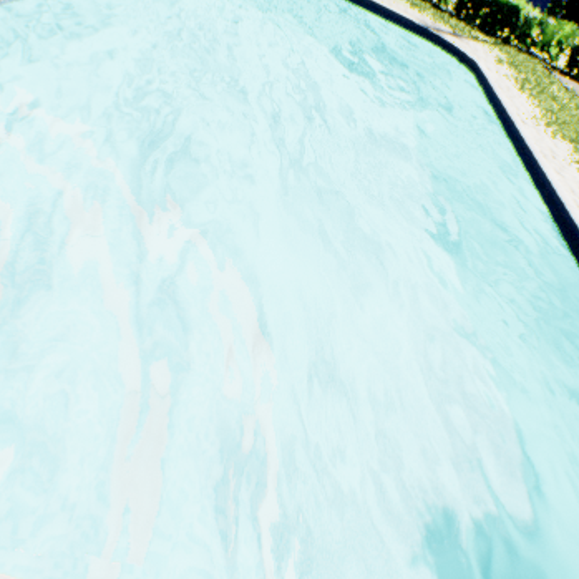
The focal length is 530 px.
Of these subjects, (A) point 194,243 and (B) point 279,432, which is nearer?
(B) point 279,432

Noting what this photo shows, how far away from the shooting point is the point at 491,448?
759cm

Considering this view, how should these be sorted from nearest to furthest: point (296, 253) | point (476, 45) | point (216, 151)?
point (296, 253) → point (216, 151) → point (476, 45)

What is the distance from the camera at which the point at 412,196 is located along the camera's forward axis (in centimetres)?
1364

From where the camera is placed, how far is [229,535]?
16.3 ft

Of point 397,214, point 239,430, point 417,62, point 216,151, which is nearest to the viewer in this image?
point 239,430

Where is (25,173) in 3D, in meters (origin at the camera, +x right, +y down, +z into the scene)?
(-3.57, -1.61, 7.21)

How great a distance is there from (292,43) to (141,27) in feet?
24.3

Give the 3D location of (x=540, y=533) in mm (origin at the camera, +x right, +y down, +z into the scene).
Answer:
(3106, 2965, 6795)

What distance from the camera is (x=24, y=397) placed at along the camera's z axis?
4.57 metres

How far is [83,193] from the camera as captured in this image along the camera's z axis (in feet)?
24.3

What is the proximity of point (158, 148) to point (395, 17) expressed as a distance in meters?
12.6

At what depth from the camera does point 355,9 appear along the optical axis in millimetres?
18289

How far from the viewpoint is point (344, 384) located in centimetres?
735

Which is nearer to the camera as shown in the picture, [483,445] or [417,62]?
[483,445]

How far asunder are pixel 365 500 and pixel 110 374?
123 inches

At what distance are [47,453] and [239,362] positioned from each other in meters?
2.84

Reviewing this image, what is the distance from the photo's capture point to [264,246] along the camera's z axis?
9.06m

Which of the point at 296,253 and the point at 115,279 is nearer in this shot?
the point at 115,279

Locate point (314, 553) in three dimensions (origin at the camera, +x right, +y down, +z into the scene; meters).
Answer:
(0.26, 2.52, 5.43)

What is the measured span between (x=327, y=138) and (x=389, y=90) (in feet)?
23.8

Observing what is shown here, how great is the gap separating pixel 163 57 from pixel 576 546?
1375 cm

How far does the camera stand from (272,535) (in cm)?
540
